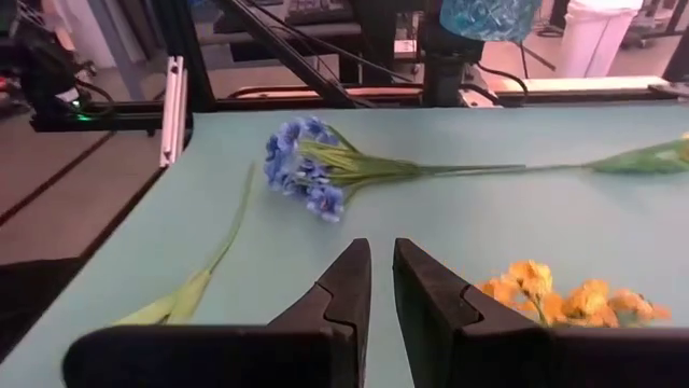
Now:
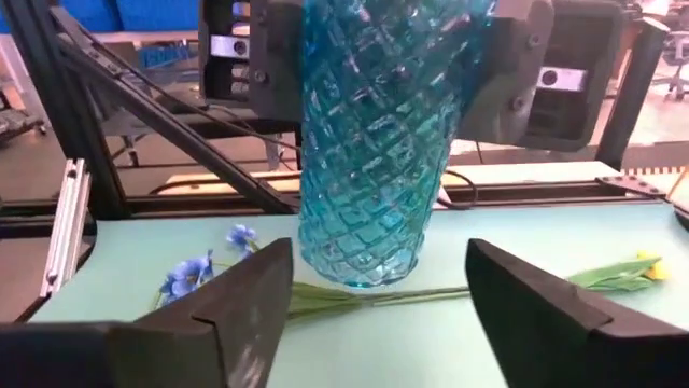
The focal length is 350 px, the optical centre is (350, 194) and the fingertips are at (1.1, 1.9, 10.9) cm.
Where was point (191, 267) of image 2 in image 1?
[290, 127]
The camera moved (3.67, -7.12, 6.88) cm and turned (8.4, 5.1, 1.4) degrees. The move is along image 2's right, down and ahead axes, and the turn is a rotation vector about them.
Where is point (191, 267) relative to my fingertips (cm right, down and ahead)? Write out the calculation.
Same point in image 1: (290, 127)
Lens distortion: small
Without the rotation = (290, 127) rotated by (-8.4, -5.1, -1.4) degrees = (258, 180)
Parallax in y = 180 − 267 = -87 px
Pixels from centre = 180 − 194 = -14 px
Depth = (focal length × move down − pixels from centre × move ahead) ÷ parallax = (350 × (-7.12) − (-14) × 6.88) ÷ (-87) = (-2492 − (-96.32)) ÷ (-87) = -2395.68 ÷ (-87) = 27.5 cm
Right of the camera = (x − centre x) × depth ÷ focal length = (191 − 350) × 27.5 ÷ 350 = -12.5 cm
Down from the camera = (y − centre y) × depth ÷ focal length = (267 − 194) × 27.5 ÷ 350 = 5.7 cm
From the fingertips = (right, down, depth) − fingertips = (-12.5, 5.7, 27.5) − (1.1, 1.9, 10.9) = (-13.6, 3.8, 16.6) cm
Between the fingers? no
